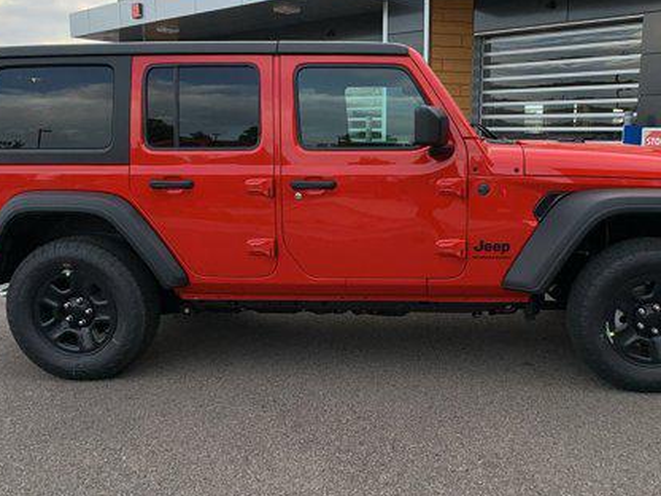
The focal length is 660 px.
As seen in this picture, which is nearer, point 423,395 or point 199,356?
point 423,395

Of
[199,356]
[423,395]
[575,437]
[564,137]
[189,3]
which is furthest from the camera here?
[189,3]

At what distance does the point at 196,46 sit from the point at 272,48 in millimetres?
434

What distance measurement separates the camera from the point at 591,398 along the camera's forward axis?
3.47 meters

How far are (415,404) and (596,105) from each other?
823cm

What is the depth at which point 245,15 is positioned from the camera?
1351cm

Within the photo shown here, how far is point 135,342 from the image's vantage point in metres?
3.91

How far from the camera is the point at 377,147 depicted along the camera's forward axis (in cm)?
362

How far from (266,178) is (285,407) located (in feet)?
4.09

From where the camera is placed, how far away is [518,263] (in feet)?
11.6

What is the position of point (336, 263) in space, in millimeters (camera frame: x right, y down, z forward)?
(35, 85, 3723)

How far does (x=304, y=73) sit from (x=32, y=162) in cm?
162

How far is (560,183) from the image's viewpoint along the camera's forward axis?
3.48 metres

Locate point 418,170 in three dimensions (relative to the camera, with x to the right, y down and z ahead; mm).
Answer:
(483, -421, 3555)

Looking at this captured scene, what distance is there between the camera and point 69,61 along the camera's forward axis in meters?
3.87

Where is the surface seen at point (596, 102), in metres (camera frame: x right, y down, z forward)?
(4.21, -2.30, 10.06)

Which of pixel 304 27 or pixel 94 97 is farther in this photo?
pixel 304 27

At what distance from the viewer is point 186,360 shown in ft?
14.2

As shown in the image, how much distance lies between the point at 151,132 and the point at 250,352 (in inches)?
61.4

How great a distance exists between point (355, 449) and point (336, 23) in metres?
11.6

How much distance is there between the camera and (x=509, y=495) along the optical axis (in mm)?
2599

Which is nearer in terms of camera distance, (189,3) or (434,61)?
(434,61)

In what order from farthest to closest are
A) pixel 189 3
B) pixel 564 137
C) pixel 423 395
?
pixel 189 3, pixel 564 137, pixel 423 395
